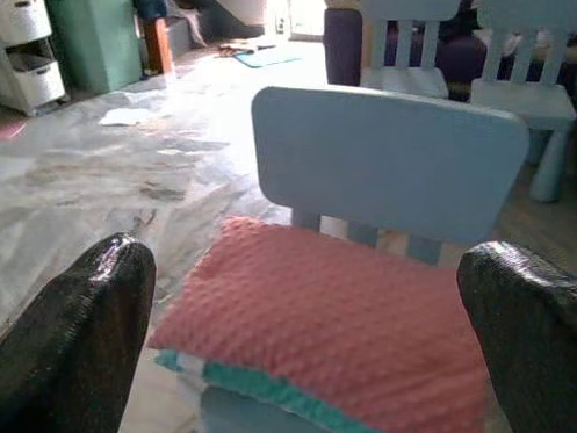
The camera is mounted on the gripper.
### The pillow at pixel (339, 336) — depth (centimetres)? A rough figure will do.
about 54 cm

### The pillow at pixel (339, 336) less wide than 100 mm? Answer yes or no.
no

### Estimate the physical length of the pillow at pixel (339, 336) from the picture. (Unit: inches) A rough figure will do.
about 16 in

